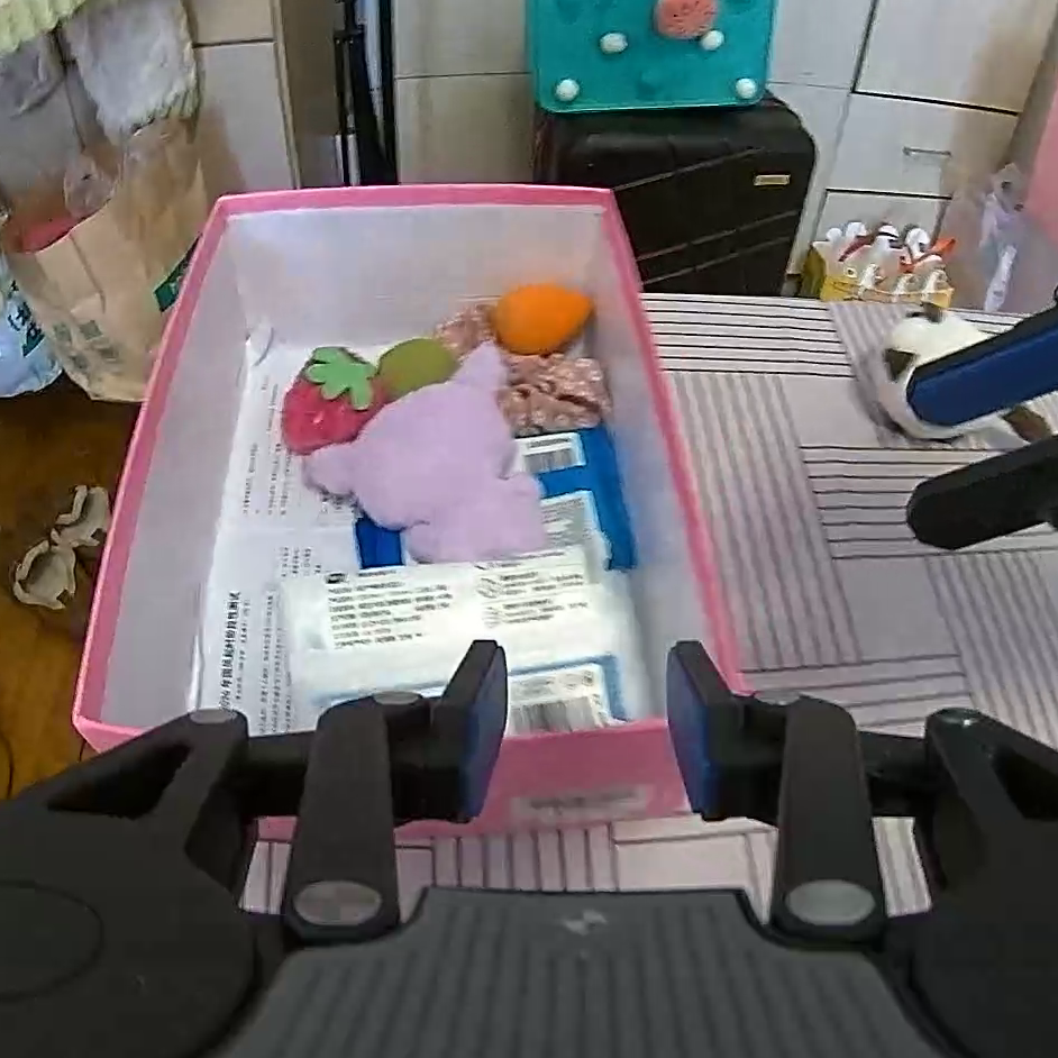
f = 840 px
[request] width check, the orange ball vs 0.89 in: is it wider
[reply] yes
[request] Please report the distance between the lens and the orange ball. In inches, please.
[reply] Somewhere near 17.5 in.
[request] As seen in the photo, which lies farther from the camera: the pink box or the purple plush toy?
[reply] The farther one is the pink box.
